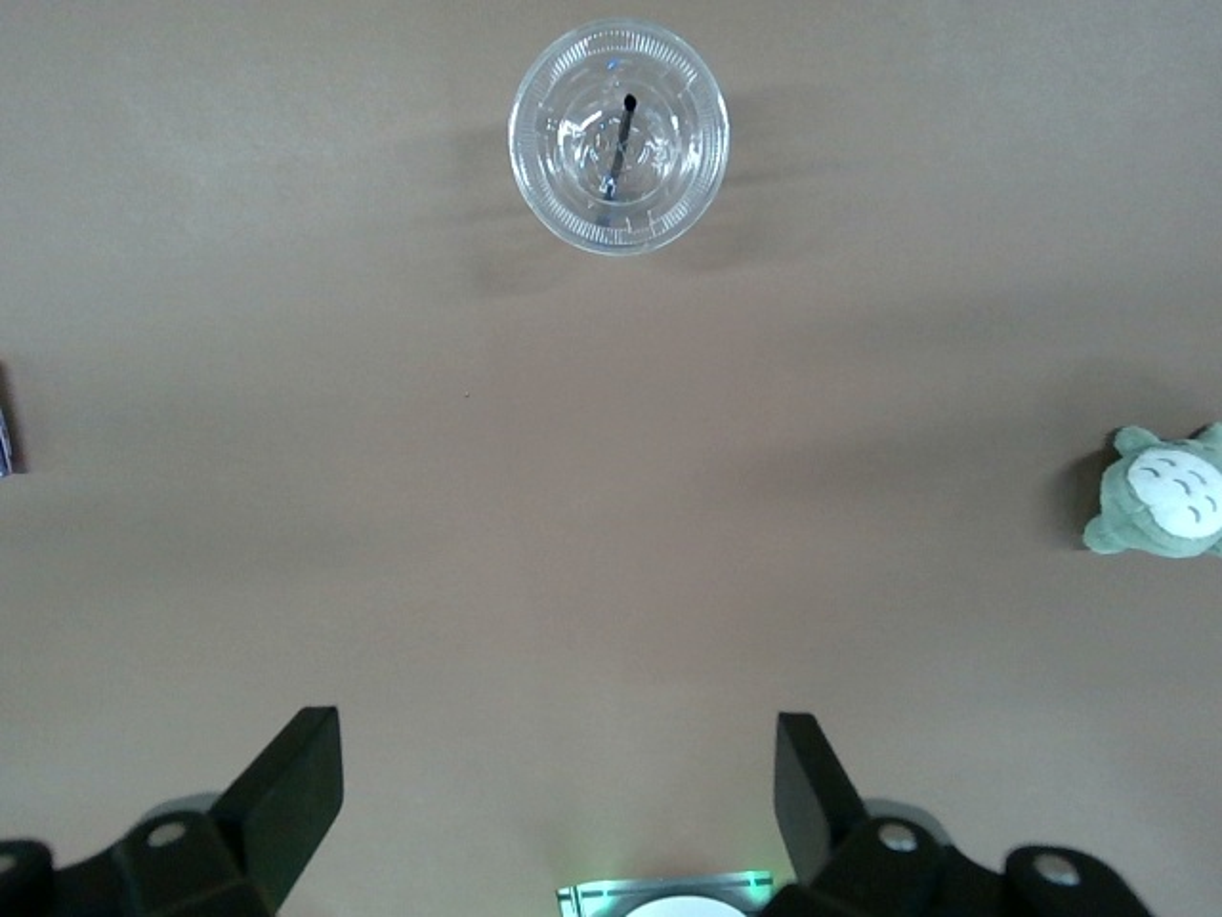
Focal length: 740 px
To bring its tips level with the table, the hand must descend 14 in.
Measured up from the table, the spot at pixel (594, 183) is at 5 in.
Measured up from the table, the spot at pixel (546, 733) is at 0 in.
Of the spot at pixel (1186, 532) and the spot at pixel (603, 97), the spot at pixel (603, 97) is higher.
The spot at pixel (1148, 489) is 2 in above the table.
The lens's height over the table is 20 in.
